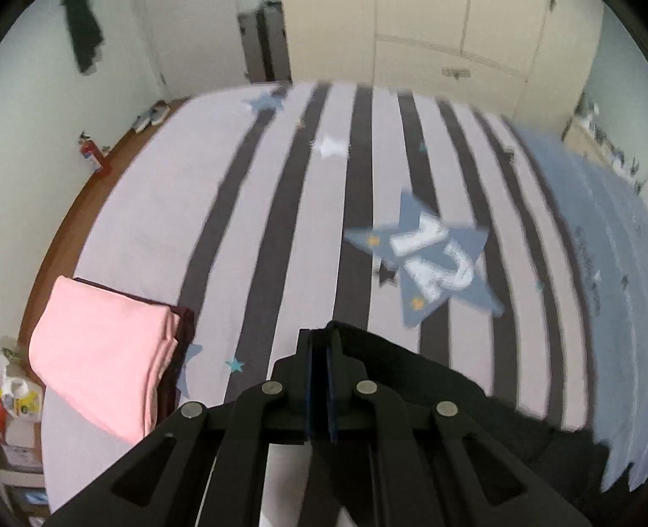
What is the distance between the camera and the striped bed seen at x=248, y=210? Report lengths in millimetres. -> 304 millimetres
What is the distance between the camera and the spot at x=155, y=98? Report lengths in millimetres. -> 1488 millimetres
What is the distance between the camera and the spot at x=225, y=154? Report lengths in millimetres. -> 362 millimetres
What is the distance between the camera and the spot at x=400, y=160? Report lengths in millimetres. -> 357 millimetres
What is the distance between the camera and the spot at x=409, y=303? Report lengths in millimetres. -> 249 millimetres
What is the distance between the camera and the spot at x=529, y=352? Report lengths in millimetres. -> 210 millimetres
